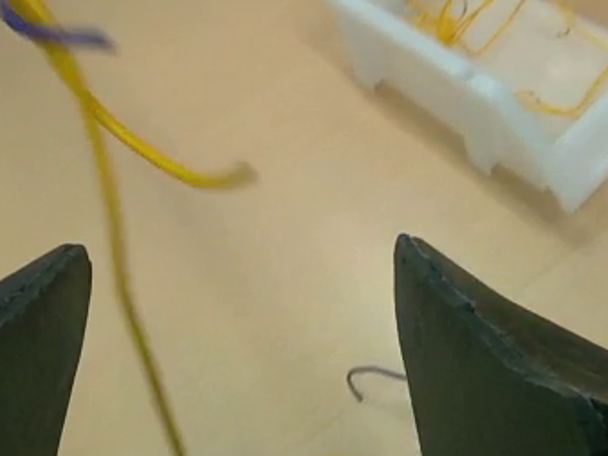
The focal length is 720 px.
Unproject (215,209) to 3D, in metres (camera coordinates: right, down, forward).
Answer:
(-0.052, -0.011, 0.414)

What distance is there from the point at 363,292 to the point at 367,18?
13.5 cm

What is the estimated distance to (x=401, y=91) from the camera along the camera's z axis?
412mm

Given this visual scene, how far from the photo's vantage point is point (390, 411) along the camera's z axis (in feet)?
1.083

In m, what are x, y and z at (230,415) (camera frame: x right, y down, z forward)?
(-0.036, 0.090, 0.353)

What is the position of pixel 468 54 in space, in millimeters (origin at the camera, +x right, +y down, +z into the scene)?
(93, -98, 402)

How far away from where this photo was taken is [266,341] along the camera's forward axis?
366 mm

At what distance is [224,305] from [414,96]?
155 millimetres

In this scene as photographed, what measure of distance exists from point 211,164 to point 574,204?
0.688 feet

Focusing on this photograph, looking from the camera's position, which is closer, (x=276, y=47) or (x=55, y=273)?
(x=55, y=273)

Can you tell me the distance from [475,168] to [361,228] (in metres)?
0.066

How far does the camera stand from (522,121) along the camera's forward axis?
0.999 feet

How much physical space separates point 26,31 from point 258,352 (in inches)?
13.74

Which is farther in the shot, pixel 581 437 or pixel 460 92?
pixel 460 92

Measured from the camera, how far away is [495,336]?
0.310 feet

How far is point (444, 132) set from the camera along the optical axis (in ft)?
1.280

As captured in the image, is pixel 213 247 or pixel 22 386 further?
pixel 213 247

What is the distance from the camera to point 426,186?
14.90 inches

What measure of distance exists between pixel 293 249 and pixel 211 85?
143mm

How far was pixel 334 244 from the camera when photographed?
0.379 metres

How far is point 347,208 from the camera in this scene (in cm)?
38.7

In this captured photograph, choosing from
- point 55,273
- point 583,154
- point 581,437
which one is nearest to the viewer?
point 581,437

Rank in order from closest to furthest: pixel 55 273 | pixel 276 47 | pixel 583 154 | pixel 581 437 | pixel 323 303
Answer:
pixel 581 437, pixel 55 273, pixel 583 154, pixel 323 303, pixel 276 47
